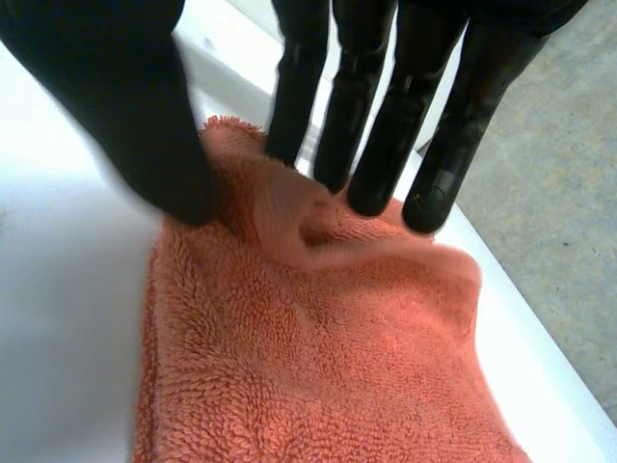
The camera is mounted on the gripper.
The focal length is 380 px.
**Question:** What's the range from the camera to pixel <514, 190>? I need it in cm.
**Answer:** 68.1 cm, roughly.

**Question:** Please tell me the depth of pixel <585, 201> as seen from the camera. I need it in cm.
**Answer:** It's about 59.1 cm away.

**Question:** As seen in the photo, which lies farther from the camera: pixel <529, 70> or pixel <552, 252>?
**Answer:** Pixel <529, 70> is more distant.

**Question:** Depth to pixel <578, 393>, please. I need it in cm.
**Answer:** 48.0 cm, roughly.

**Question:** distance camera pixel <615, 113>
I need it in cm.
**Answer:** Estimated at 60.0 cm.

**Question:** Pixel <496, 373> — depth? I need it in cm.
**Answer:** Pixel <496, 373> sits about 36.5 cm away.

